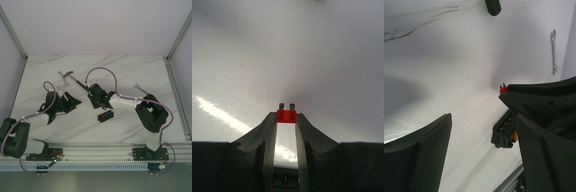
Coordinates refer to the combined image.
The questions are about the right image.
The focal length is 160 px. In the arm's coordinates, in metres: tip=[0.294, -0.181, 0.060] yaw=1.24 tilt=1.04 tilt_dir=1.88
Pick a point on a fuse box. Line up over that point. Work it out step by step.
Fuse box: at (505, 129)
Spot straight below the gripper: (440, 103)
Error right in the image ≈ 0.118 m
Error up in the image ≈ -0.083 m
Image right, in the arm's axes = (cos(yaw), sin(yaw)) = (cos(1.24), sin(1.24)) = (0.325, 0.946)
Image up, in the arm's axes = (-sin(yaw), cos(yaw)) = (-0.946, 0.325)
Move = error right × image right + error up × image up = 0.118 × (0.325, 0.946) + (-0.083) × (-0.946, 0.325) = (0.117, 0.085) m
Target = tip + move = (0.294, -0.181) + (0.117, 0.085) = (0.411, -0.096) m
Distance to move = √(0.117² + 0.085²) = 0.145 m
Lined up already (within 0.02 m)? 0.145 ≥ 0.02, so no
